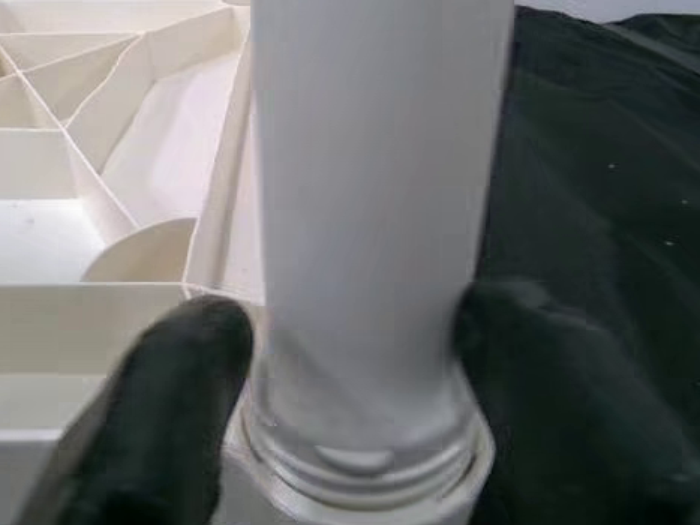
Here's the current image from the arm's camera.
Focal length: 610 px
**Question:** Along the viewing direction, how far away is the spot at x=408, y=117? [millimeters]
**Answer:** 80 millimeters

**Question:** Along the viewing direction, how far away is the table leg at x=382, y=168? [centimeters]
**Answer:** 8.2 centimeters

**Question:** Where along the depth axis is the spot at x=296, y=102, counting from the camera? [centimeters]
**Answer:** 7.9 centimeters

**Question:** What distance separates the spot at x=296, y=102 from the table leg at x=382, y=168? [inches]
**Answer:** 0.6 inches

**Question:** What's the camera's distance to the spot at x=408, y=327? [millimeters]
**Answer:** 95 millimeters

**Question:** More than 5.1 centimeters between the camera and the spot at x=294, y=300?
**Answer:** yes

